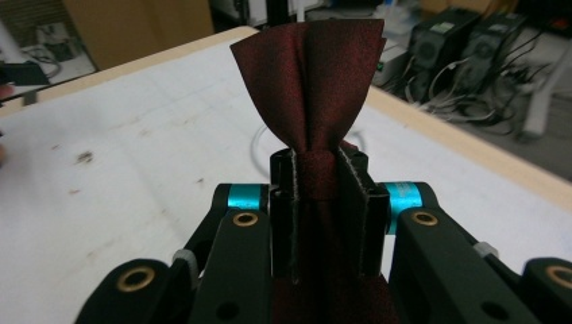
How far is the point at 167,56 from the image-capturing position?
581mm

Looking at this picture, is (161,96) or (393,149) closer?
(393,149)

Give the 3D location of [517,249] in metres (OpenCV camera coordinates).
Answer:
(0.202, 0.076, 0.253)

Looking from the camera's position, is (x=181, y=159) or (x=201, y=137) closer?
(x=181, y=159)

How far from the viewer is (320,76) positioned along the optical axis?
99mm

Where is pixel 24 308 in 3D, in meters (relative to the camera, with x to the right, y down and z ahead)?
(-0.206, 0.116, 0.231)

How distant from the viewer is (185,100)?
17.14 inches

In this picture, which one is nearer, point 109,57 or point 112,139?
point 112,139

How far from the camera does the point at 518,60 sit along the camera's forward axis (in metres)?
1.769

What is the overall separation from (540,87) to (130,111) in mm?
1998

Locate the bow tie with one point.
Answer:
(312, 81)

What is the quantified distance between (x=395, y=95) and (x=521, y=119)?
1.954 feet

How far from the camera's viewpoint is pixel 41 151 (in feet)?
1.191

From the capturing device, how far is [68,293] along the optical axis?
0.238m

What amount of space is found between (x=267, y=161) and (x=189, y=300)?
27.7 centimetres

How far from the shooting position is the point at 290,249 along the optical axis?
0.270 feet

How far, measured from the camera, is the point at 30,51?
6.279 ft

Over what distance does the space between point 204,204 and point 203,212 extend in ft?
0.033
